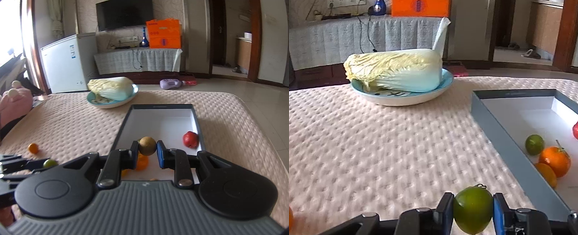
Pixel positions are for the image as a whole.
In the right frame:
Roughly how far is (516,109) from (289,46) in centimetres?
177.5

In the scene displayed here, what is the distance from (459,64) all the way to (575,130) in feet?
6.05

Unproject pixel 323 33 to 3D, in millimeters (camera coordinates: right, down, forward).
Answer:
(-813, -616, 1570)

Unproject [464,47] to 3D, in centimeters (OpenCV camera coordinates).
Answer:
(26.6, -64.0, 217.4)

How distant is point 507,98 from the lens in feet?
1.35

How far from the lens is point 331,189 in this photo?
25.2 cm

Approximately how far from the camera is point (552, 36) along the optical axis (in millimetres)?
2777

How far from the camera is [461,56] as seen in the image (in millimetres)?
2210

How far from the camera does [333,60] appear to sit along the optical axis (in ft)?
5.52

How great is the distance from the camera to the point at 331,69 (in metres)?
1.71

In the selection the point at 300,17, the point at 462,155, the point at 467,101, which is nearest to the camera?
the point at 462,155

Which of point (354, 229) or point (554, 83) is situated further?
point (554, 83)

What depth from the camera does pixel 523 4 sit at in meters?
3.15

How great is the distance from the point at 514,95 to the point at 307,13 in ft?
6.91

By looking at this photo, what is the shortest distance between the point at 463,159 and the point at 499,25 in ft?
11.16

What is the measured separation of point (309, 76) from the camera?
1.71 m

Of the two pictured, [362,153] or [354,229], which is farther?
[362,153]
